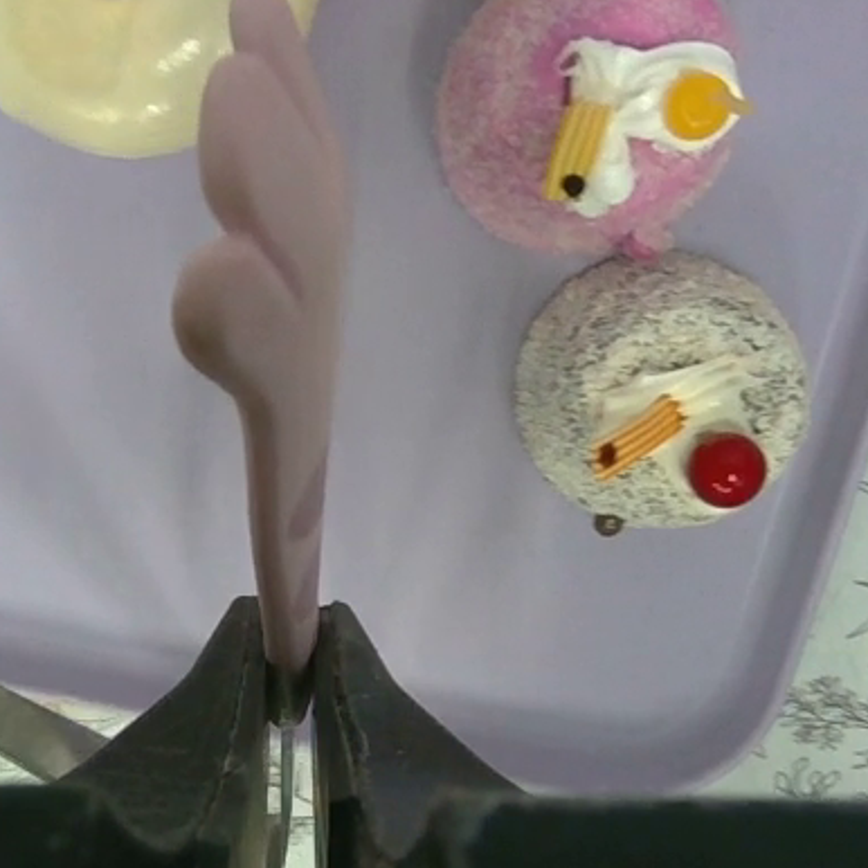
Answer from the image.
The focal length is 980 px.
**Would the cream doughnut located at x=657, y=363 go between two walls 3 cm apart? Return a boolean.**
false

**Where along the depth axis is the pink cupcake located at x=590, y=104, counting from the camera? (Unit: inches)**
Close to 6.4 in.

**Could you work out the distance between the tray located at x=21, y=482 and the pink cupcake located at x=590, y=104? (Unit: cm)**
Looks like 14.2 cm.

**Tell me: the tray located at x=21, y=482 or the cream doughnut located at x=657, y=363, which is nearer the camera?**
The closer one is the cream doughnut.

